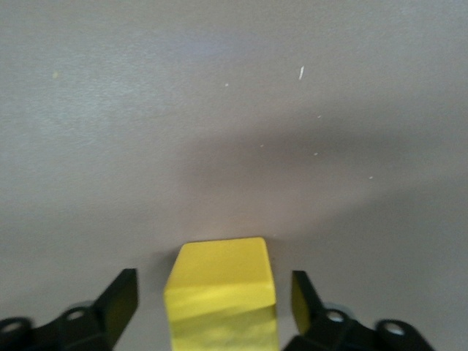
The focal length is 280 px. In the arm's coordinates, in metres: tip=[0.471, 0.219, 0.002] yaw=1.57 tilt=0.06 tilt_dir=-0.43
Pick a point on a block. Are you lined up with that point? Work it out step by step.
Block: at (220, 296)
Where the gripper would land: (217, 279)
Error right in the picture ≈ 0.005 m
Error up in the picture ≈ 0.014 m (as if seen from straight overhead; perspective puts the point's pixel below the landing spot)
Picture right, in the arm's axes = (cos(yaw), sin(yaw)) = (cos(1.57), sin(1.57)) = (0.001, 1.000)
Picture up, in the arm's axes = (-sin(yaw), cos(yaw)) = (-1.000, 0.001)
Move = error right × picture right + error up × picture up = 0.005 × (0.001, 1.000) + 0.014 × (-1.000, 0.001) = (-0.014, 0.005) m
Goal = tip + move = (0.471, 0.219) + (-0.014, 0.005) = (0.457, 0.224) m
Distance to move = √((-0.014)² + 0.005²) = 0.015 m
Lined up (within 0.02 m)? 0.015 < 0.02, so yes
